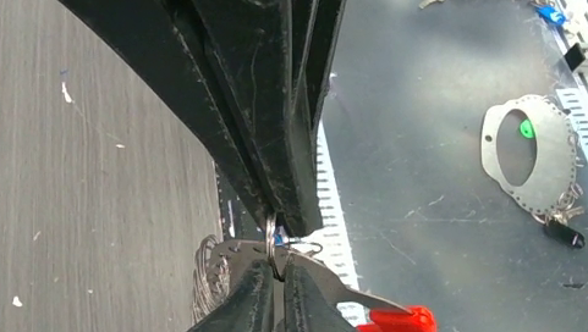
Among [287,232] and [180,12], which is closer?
[180,12]

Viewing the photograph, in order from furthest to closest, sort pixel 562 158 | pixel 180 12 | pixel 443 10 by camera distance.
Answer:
pixel 443 10 → pixel 562 158 → pixel 180 12

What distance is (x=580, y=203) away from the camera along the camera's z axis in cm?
63.4

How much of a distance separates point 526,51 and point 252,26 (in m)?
0.74

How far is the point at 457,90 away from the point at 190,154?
0.35 metres

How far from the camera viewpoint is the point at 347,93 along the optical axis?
651mm

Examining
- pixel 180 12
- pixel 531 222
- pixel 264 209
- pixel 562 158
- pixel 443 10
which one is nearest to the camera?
pixel 180 12

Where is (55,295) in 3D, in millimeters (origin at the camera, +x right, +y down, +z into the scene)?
(-217, 119, 468)

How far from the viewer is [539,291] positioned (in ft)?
1.85

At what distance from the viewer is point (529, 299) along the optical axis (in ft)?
1.82

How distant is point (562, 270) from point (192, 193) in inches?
16.32

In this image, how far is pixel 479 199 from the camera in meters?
0.61

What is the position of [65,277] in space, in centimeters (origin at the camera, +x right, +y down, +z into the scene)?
(-21.2, 10.4, 47.8)

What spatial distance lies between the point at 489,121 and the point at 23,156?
53.6 cm

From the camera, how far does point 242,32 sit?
0.10 metres

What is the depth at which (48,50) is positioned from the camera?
60.2 centimetres

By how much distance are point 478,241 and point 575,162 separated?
18.6 centimetres

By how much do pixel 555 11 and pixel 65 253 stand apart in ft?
2.41

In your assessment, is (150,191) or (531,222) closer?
(150,191)

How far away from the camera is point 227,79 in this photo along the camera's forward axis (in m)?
0.11

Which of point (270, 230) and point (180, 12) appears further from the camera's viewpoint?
point (270, 230)

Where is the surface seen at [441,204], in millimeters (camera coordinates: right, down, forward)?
(166, 44, 595)

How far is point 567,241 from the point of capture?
59.8 centimetres
